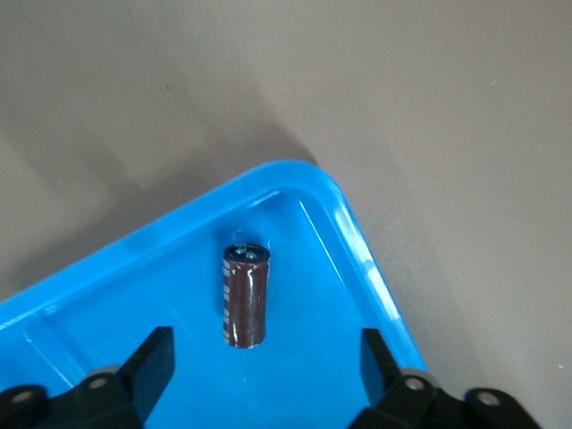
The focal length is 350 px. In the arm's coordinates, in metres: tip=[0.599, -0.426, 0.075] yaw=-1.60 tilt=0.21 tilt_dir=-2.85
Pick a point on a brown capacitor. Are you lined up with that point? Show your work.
Brown capacitor: at (244, 296)
Where the gripper would land: (266, 294)
Error right in the image ≈ -0.013 m
Error up in the image ≈ 0.001 m
Image right, in the arm's axes = (cos(yaw), sin(yaw)) = (cos(-1.60), sin(-1.60)) = (-0.029, -1.000)
Image up, in the arm's axes = (-sin(yaw), cos(yaw)) = (1.000, -0.029)
Move = error right × image right + error up × image up = -0.013 × (-0.029, -1.000) + 0.001 × (1.000, -0.029) = (0.001, 0.013) m
Target = tip + move = (0.599, -0.426) + (0.001, 0.013) = (0.600, -0.413) m
Length of the move = √(0.001² + 0.013²) = 0.013 m
Lined up (within 0.02 m)? 0.013 < 0.02, so yes
